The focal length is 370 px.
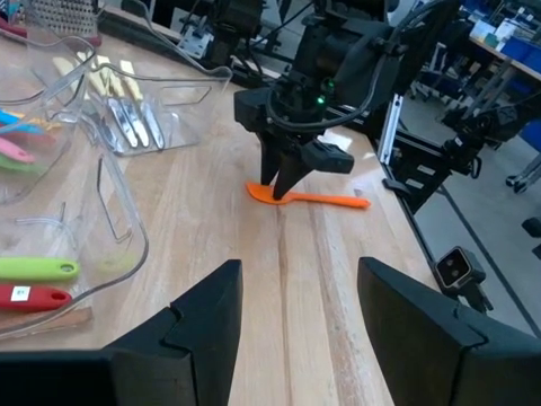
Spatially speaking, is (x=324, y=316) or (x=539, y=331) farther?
(x=539, y=331)

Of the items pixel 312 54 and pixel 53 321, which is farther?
pixel 312 54

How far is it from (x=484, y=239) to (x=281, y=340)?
2571mm

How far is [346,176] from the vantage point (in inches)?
23.87

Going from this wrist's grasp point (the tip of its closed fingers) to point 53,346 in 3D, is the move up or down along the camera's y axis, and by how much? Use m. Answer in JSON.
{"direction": "down", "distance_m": 0.078}

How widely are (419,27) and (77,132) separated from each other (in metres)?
0.618

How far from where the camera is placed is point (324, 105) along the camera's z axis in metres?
0.376

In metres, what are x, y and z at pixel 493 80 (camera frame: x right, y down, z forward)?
(2.241, -1.233, 3.699)

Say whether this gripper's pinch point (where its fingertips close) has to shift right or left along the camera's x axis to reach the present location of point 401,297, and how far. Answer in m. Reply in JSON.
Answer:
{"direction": "right", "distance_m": 0.020}

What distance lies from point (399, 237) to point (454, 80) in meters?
4.462

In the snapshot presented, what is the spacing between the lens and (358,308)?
38.7cm

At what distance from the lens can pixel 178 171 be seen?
443 millimetres

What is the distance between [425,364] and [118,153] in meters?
0.419

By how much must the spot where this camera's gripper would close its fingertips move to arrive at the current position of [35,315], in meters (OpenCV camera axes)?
(-0.168, 0.056, 0.133)

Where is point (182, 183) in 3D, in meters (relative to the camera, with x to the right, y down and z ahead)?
(-0.105, -0.023, 0.429)

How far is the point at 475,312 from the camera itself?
0.070 m

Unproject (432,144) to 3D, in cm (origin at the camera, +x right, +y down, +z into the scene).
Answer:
(37.7, -13.6, 85.8)

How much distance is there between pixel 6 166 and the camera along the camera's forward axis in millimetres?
337

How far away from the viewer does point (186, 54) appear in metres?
0.698

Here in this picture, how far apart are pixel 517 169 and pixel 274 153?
3.989 metres

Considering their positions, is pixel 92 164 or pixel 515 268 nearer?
pixel 92 164

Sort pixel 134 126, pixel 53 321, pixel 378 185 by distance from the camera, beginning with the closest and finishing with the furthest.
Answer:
pixel 53 321, pixel 134 126, pixel 378 185

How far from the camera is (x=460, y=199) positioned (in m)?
2.823

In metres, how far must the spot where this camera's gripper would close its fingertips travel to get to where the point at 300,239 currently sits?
0.328

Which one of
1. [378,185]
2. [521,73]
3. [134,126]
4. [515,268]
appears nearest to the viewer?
[134,126]

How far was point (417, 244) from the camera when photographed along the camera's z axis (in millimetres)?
531

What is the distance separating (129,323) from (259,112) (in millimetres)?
254
